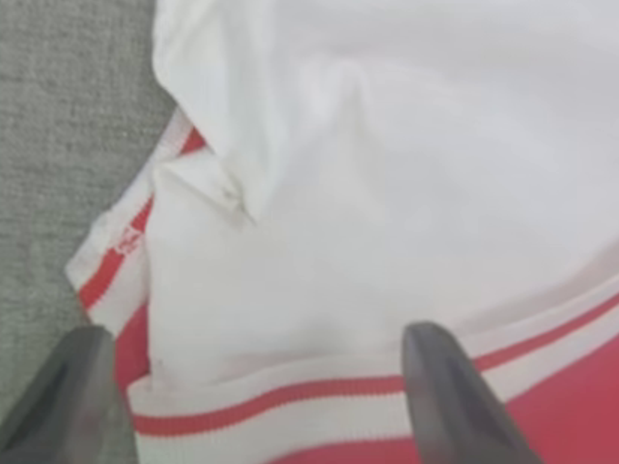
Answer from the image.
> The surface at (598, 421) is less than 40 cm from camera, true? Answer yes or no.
yes
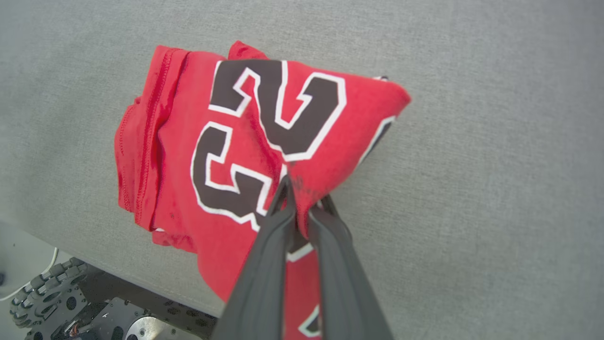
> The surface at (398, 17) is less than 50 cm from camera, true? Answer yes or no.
yes
